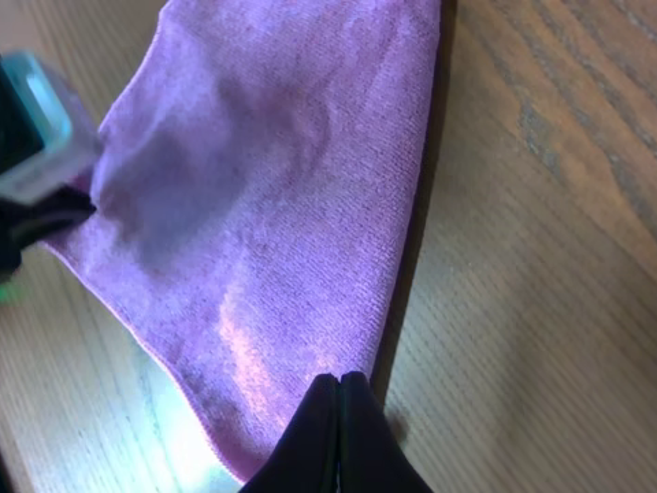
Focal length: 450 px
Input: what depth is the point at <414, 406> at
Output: 8.0 in, roughly.
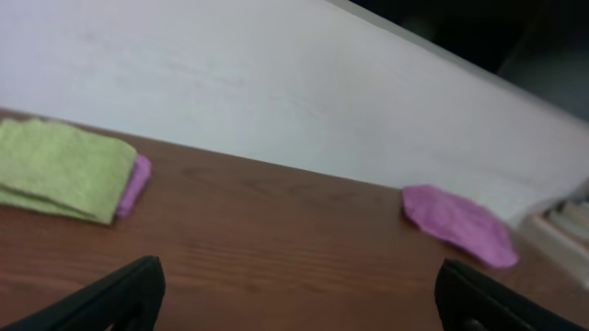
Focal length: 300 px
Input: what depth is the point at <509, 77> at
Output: 36.9 in, roughly.
